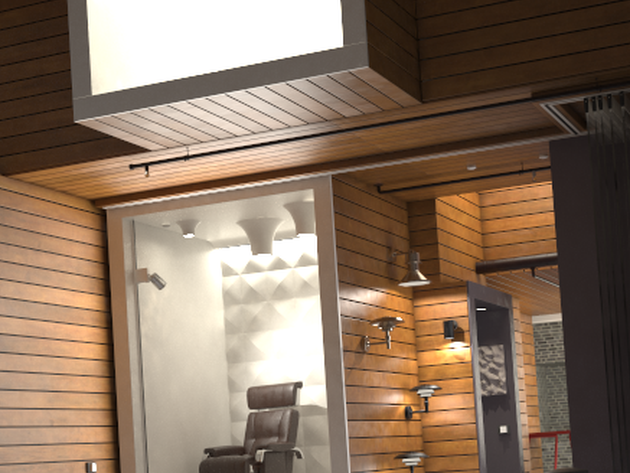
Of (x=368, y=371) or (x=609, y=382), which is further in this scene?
(x=368, y=371)

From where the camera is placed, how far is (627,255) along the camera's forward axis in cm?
803

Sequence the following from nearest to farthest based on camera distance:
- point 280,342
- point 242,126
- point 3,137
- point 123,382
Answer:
point 242,126 < point 3,137 < point 123,382 < point 280,342

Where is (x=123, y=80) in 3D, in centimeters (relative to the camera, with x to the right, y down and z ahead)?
(-125, -101, 858)

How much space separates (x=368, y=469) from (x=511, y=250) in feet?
11.2

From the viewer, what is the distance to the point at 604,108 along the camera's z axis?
810cm

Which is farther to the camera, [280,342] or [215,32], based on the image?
[280,342]

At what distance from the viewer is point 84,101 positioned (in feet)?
27.0

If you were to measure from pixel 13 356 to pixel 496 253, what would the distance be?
5.13 meters

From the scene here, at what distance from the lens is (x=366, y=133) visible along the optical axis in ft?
29.4

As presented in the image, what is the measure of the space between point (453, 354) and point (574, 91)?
3691 mm

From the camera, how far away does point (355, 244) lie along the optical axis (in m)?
10.2

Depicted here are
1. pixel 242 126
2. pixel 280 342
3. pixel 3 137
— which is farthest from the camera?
pixel 280 342

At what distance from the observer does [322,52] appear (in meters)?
7.58

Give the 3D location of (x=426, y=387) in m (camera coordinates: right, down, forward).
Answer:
(0.93, 1.26, 10.66)

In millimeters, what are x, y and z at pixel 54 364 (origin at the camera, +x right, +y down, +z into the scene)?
(-1990, 976, 9783)

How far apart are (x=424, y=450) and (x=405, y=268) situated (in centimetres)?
161

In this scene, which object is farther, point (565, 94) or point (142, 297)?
point (142, 297)

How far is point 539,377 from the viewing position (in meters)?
19.2

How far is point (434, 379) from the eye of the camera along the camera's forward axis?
11.1 meters

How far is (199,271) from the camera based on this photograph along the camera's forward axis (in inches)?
461

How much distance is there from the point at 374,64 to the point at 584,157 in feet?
7.70

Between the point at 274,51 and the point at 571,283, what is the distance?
2.78 meters
